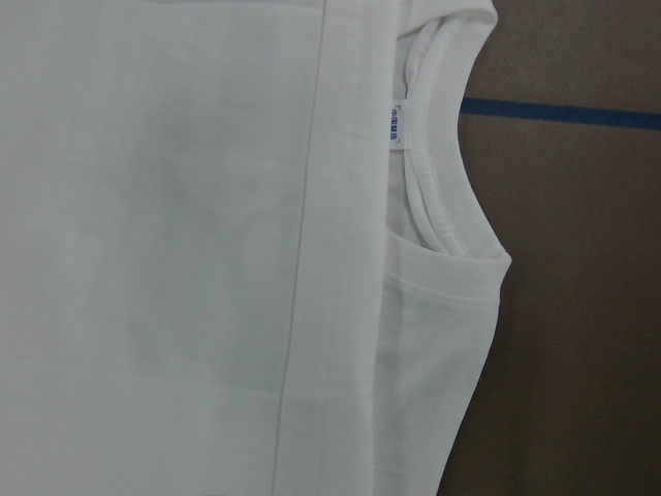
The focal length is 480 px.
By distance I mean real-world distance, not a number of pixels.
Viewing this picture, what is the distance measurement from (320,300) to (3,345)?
7.06 inches

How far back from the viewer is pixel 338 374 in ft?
0.801

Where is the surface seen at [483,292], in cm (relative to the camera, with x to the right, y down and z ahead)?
(7.8, 2.4, 24.6)

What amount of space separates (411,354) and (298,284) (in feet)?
0.227

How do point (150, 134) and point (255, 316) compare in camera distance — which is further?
point (150, 134)

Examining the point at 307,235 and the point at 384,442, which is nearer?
the point at 384,442

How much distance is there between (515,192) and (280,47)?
0.163 meters

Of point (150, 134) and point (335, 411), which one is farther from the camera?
point (150, 134)

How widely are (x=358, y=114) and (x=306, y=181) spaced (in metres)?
0.050

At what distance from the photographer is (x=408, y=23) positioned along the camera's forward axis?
28.5 cm

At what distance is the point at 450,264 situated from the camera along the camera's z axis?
9.86 inches

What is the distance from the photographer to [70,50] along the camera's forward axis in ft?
0.986

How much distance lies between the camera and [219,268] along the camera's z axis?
262 mm

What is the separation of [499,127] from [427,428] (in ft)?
0.551

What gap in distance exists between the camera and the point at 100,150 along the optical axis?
0.285 m

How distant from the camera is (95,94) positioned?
0.960 ft

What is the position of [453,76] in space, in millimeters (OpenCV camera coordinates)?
(70, -98, 275)

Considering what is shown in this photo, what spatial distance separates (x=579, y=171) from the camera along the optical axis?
26.1 centimetres

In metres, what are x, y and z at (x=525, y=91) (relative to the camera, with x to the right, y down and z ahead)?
(0.111, -0.089, 0.274)

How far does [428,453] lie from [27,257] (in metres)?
0.245

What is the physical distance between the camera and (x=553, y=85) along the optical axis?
27.3 centimetres
